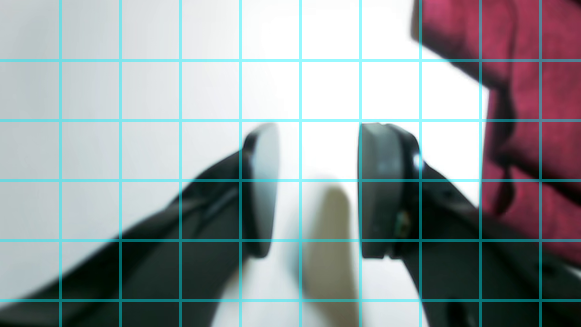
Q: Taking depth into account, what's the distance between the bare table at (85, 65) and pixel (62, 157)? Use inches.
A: 1.8 in
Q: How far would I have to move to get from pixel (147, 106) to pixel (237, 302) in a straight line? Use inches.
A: 3.8 in
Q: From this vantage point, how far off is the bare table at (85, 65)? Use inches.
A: 6.5 in
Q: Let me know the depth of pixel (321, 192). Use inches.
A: 5.4 in
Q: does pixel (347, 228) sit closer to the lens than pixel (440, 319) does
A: no
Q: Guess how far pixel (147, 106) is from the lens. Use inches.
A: 6.2 in
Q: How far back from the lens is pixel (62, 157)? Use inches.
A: 6.0 in
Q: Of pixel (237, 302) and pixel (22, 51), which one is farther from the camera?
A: pixel (22, 51)
